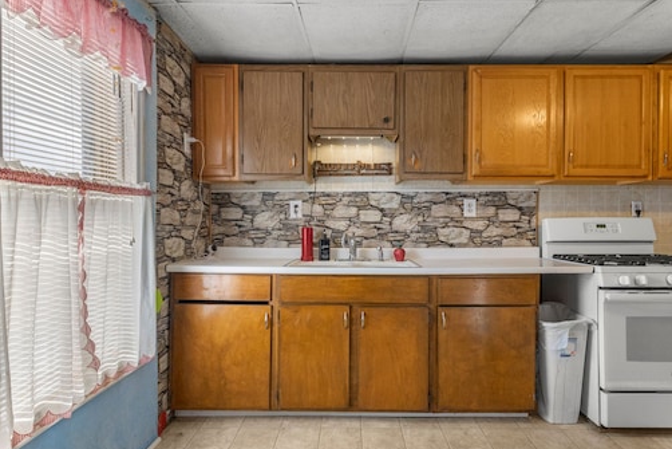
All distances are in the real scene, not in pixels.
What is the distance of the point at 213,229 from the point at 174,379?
108 cm

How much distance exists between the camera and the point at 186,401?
259cm

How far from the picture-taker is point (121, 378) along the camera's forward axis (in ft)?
6.61

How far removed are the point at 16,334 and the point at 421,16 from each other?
2.30 metres

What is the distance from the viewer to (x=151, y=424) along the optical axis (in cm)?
233

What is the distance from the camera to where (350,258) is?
3072mm

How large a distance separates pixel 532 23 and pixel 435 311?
5.81ft

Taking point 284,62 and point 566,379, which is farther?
point 284,62

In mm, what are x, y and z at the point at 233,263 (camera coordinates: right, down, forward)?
(-656, 251, 2754)

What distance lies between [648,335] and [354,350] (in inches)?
67.0

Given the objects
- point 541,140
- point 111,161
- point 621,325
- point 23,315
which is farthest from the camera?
point 541,140

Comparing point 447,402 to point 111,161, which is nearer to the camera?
point 111,161

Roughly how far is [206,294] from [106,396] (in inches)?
31.1

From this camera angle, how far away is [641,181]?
2828 mm

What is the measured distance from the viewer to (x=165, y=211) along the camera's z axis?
98.5 inches

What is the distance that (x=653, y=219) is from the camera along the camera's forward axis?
3079mm

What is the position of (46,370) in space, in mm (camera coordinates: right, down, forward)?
(-997, 504, 1496)

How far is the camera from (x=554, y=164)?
2789mm

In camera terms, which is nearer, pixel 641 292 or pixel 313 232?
pixel 641 292

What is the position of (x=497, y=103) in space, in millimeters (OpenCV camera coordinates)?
(1087, -809, 2805)

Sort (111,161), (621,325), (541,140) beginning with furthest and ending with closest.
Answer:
1. (541,140)
2. (621,325)
3. (111,161)

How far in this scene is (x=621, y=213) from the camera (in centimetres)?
310

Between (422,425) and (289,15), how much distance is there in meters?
2.49
